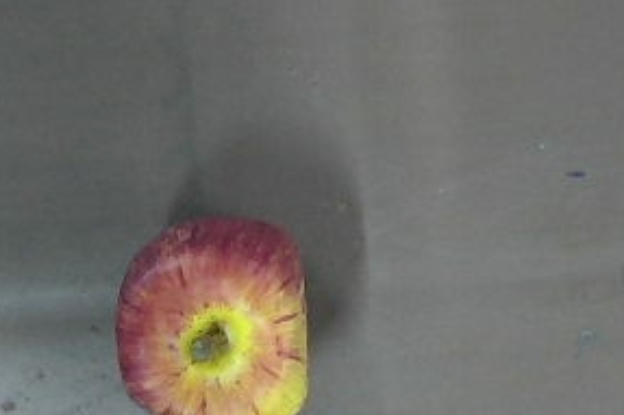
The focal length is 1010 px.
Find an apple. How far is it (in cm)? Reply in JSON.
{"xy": [209, 303], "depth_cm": 29.6}
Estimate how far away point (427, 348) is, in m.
0.361
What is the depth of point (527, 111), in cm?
35.4
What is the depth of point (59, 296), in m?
0.358
